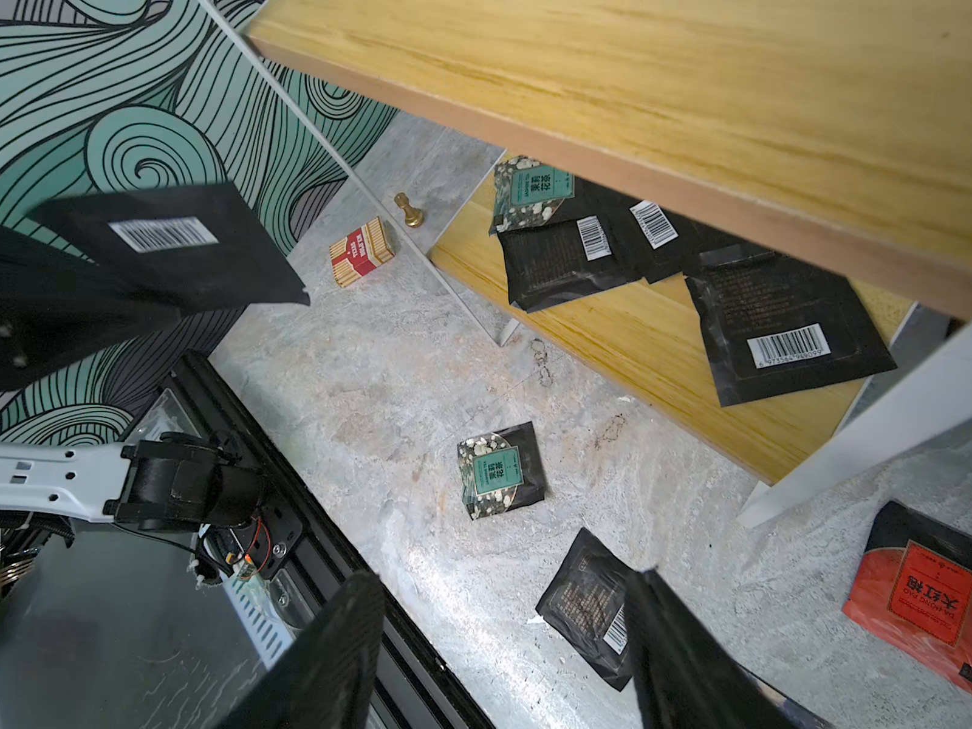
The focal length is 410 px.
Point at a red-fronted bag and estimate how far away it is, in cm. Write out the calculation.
Location: (935, 585)
Endpoints: (911, 655), (967, 535)
Size in the image = √((967 − 911)² + (655 − 535)²) = 132 px
True size ≈ 8.7 cm
Distance = focal length × true size / size in the image = 410 × 8.7 / 132 = 27.0 cm
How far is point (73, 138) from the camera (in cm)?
46.7
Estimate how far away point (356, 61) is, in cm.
14.4
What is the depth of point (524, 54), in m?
0.113
